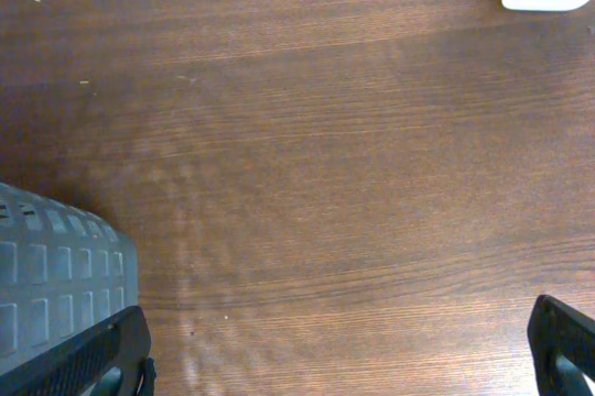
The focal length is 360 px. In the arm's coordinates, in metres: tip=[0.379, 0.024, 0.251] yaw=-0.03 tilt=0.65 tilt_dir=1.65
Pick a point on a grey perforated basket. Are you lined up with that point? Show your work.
Grey perforated basket: at (56, 260)
Going straight down, the gripper lands at: (349, 284)
Gap right in the image ≈ -0.196 m
Gap up in the image ≈ 0.017 m
Image right, in the arm's axes = (cos(yaw), sin(yaw)) = (cos(-0.03), sin(-0.03)) = (1.000, -0.030)
Image up, in the arm's axes = (-sin(yaw), cos(yaw)) = (0.030, 1.000)
Move = gap right * image right + gap up * image up = -0.196 * (1.000, -0.030) + 0.017 * (0.030, 1.000) = (-0.195, 0.023) m
New position = tip + move = (0.379, 0.024) + (-0.195, 0.023) = (0.184, 0.047) m
Length of the move = sqrt((-0.195)^2 + 0.023^2) = 0.196 m
Lined up (within 0.02 m)? 0.196 >= 0.02, so no
